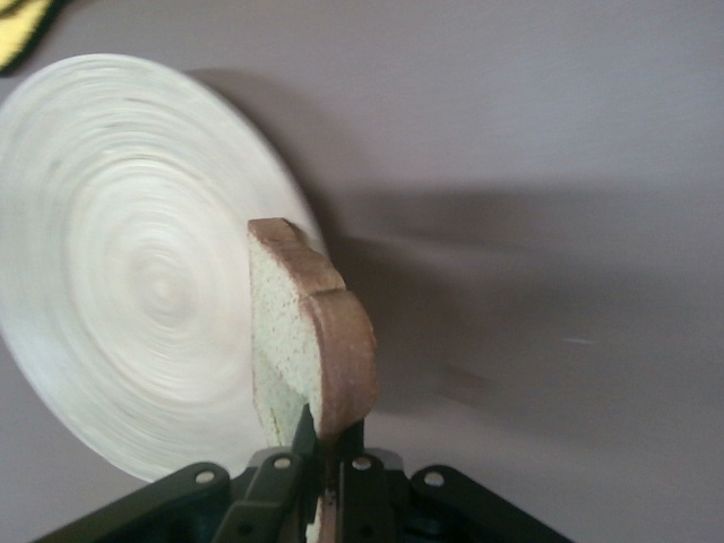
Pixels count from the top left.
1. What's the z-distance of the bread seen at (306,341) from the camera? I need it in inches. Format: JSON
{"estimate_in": 5.4}
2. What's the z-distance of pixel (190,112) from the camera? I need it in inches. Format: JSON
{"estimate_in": 10.2}
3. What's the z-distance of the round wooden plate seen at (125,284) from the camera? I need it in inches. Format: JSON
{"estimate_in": 13.1}
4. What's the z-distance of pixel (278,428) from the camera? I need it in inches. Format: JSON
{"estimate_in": 6.9}
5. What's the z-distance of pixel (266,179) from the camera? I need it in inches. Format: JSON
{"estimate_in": 10.2}
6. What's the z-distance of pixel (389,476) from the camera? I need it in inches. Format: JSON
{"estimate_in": 4.7}
